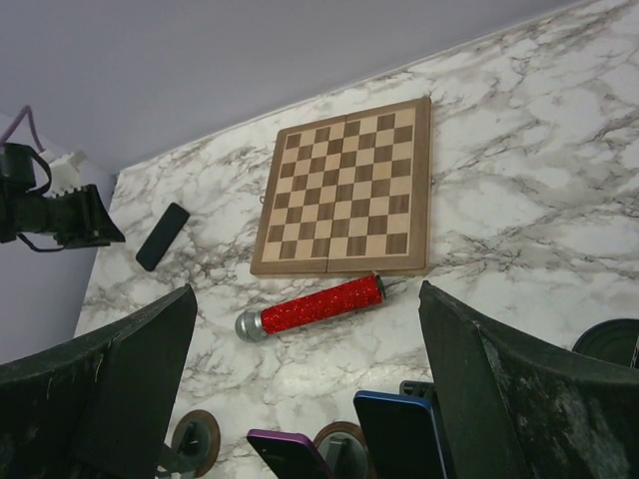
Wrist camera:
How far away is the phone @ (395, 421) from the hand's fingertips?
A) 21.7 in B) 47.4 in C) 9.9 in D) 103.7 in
C
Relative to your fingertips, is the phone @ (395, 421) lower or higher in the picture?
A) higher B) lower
B
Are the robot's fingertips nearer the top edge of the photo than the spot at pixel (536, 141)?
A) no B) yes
A
